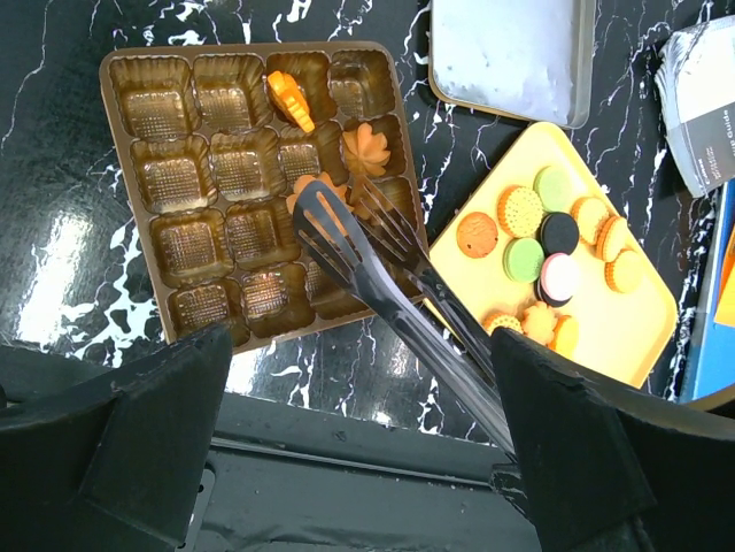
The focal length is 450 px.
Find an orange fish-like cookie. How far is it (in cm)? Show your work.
Location: (289, 100)
Edge pixels: (272, 71), (310, 132)
Apparent span = √((310 − 272)² + (132 − 71)²) = 72 px
True span ≈ 4.2 cm
Distance = focal length × true span / apparent span = 450 × 4.2 / 72 = 26.2 cm
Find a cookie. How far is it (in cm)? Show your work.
Location: (559, 234)
Edge pixels: (555, 211), (559, 251)
Apparent span = √((559 − 555)² + (251 − 211)²) = 40 px
True span ≈ 3.9 cm
Distance = focal length × true span / apparent span = 450 × 3.9 / 40 = 43.9 cm
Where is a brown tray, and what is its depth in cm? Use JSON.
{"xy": [109, 69], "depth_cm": 23.5}
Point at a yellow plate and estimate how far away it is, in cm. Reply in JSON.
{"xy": [643, 334], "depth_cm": 50.9}
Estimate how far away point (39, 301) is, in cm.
27.5
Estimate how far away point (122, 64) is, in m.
0.24
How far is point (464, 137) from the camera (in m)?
0.40
